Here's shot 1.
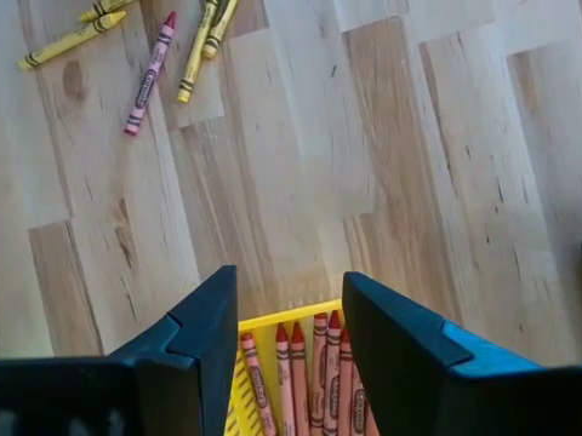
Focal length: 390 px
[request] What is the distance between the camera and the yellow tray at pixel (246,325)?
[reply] Close to 21.6 cm.
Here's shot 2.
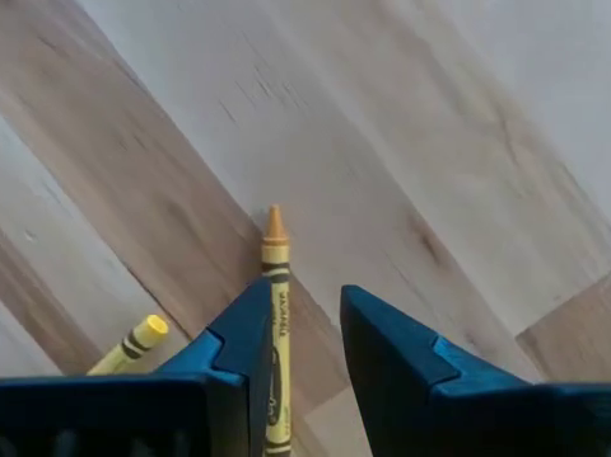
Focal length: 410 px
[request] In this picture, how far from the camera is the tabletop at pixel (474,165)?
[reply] The depth is 13.3 cm.
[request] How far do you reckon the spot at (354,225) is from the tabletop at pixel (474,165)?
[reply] Roughly 4.2 cm in a straight line.
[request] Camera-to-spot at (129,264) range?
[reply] Somewhere near 13.6 cm.
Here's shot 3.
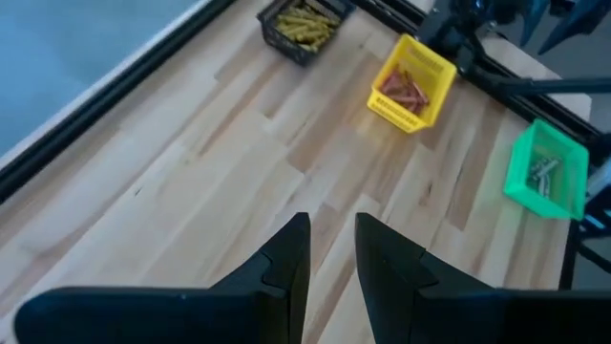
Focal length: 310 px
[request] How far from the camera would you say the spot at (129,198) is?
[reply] Looks like 39.3 cm.
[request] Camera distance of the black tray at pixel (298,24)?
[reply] About 53.9 cm from the camera.
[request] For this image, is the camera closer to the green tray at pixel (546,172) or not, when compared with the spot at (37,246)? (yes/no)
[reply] no
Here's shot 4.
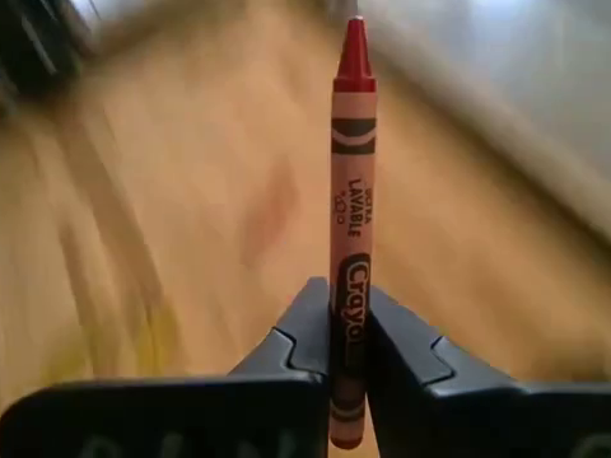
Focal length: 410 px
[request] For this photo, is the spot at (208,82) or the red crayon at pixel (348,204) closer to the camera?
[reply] The red crayon at pixel (348,204) sits closer.
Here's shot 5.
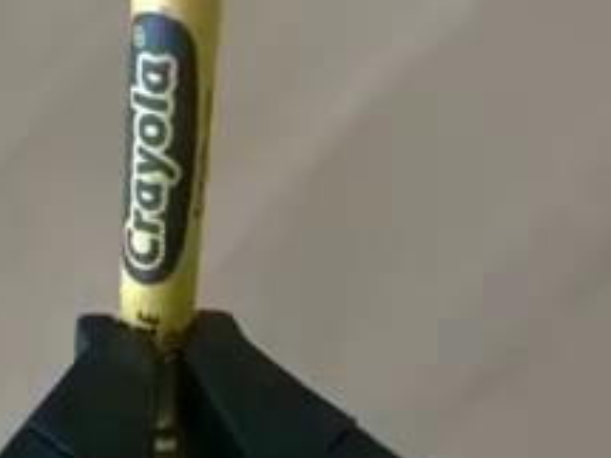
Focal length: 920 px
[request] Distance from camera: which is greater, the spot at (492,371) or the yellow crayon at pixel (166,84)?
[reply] The spot at (492,371) is further.
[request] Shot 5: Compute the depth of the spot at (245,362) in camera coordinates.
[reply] It's about 9.1 cm away.
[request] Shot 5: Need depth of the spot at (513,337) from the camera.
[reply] It's roughly 20.8 cm from the lens.
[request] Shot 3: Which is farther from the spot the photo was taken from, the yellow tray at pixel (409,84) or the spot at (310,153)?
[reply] The yellow tray at pixel (409,84) is further.
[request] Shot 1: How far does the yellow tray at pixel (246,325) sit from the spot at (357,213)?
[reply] 10.1 cm or so.
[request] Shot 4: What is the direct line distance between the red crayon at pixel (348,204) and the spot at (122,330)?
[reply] Around 36.7 cm, point to point.
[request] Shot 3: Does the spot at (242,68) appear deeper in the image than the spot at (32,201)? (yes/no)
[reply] yes
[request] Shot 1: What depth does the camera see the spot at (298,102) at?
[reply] Around 26.3 cm.
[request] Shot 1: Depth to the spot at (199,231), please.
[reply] The spot at (199,231) sits about 27.4 cm away.
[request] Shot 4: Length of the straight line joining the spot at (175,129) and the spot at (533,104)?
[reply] It comes to 38.6 cm.
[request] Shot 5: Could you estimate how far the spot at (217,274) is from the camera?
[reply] Around 17.4 cm.
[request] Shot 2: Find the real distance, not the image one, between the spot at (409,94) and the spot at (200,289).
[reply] I get 9.2 cm.
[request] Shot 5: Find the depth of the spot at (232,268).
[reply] Maybe 17.4 cm.
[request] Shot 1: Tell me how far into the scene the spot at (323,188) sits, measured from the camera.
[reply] The camera is 26.3 cm from the spot at (323,188).
